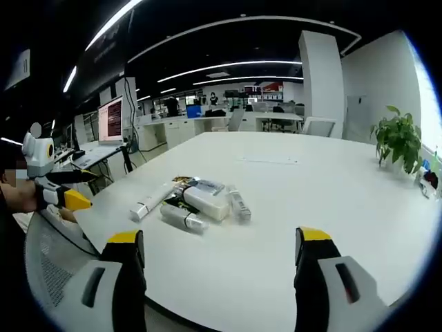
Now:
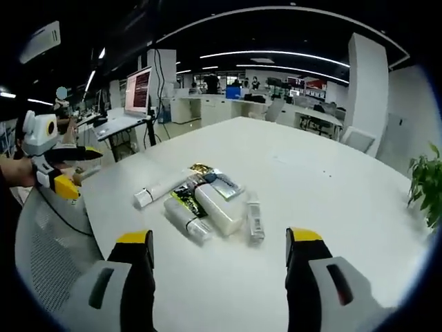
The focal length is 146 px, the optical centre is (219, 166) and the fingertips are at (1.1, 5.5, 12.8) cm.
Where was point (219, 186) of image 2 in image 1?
[202, 188]
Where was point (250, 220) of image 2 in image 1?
[235, 204]
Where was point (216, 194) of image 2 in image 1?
[202, 192]
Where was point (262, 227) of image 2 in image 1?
[246, 206]
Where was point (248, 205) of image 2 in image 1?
[230, 195]
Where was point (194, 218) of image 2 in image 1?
[189, 214]
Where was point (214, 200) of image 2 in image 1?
[202, 197]
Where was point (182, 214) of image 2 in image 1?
[178, 213]
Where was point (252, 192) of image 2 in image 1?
[230, 186]
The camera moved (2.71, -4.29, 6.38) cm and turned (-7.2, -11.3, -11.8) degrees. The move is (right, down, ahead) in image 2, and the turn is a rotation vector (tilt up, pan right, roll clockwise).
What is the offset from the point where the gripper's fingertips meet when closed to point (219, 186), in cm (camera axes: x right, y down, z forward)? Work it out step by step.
Same point in image 1: (202, 188)
Lens distortion: small
Without the rotation = (202, 188) rotated by (7.2, 11.3, 11.8) degrees = (229, 169)
Disparity in y = 169 − 186 = -17 px
Pixels from centre = 169 − 166 = 3 px
Depth = (focal length × move down − pixels from centre × move ahead) ÷ disparity = (146 × (-4.29) − 3 × 6.38) ÷ (-17) = (-626.34 − 19.14) ÷ (-17) = -645.48 ÷ (-17) = 38.0 cm
Right of the camera = (x − centre x) × depth ÷ focal length = (219 − 219) × 38.0 ÷ 146 = 0.0 cm
Down from the camera = (y − centre y) × depth ÷ focal length = (186 − 166) × 38.0 ÷ 146 = 5.2 cm
Offset = (right, down, depth) − fingertips = (0.0, 5.2, 38.0) − (1.1, 5.5, 12.8) = (-1.1, -0.3, 25.2) cm
Between the fingers? no
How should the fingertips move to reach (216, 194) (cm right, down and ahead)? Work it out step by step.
Same point in image 1: (202, 192)
Lens distortion: small
Without the rotation = (202, 192) rotated by (7.2, 11.3, 11.8) degrees = (228, 172)
Disparity in y = 172 − 194 = -22 px
Pixels from centre = 172 − 166 = 6 px
Depth = (focal length × move down − pixels from centre × move ahead) ÷ disparity = (146 × (-4.29) − 6 × 6.38) ÷ (-22) = (-626.34 − 38.28) ÷ (-22) = -664.62 ÷ (-22) = 30.2 cm
Right of the camera ≈ -0.5 cm
Down from the camera ≈ 5.9 cm
Offset = (right, down, depth) − fingertips = (-0.5, 5.9, 30.2) − (1.1, 5.5, 12.8) = (-1.6, 0.4, 17.4) cm
Between the fingers? no
